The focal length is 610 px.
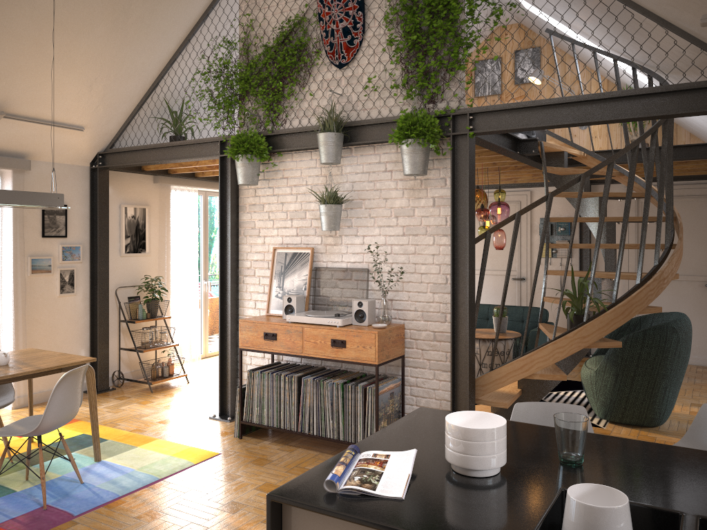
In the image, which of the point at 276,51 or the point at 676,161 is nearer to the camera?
the point at 276,51

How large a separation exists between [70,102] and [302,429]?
364 cm

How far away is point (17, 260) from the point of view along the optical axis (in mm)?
5774

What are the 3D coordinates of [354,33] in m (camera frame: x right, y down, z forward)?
(0.01, -1.62, 4.82)

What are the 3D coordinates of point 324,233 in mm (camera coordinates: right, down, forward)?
(-241, -45, 5033)

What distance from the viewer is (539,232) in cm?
875

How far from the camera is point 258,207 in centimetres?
539

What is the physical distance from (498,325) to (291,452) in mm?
1816

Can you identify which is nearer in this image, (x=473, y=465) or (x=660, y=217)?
(x=473, y=465)

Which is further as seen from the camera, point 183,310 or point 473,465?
point 183,310

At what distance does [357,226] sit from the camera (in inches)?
192

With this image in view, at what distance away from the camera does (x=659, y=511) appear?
156cm

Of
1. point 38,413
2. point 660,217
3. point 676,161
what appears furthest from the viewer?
point 676,161

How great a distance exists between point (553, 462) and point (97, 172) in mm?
5817

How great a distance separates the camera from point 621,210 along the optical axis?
8.25 meters

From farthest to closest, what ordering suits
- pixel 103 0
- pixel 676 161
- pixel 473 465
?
pixel 676 161 > pixel 103 0 > pixel 473 465

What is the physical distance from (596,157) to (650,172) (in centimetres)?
159

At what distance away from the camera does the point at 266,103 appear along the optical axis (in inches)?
210

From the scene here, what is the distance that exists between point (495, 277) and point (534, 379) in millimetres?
4456

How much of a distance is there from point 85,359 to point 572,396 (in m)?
4.61

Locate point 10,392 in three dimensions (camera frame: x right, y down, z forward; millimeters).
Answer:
(-2567, 1146, 4572)

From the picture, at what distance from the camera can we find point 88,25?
5.07 metres

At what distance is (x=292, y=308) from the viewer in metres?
4.89
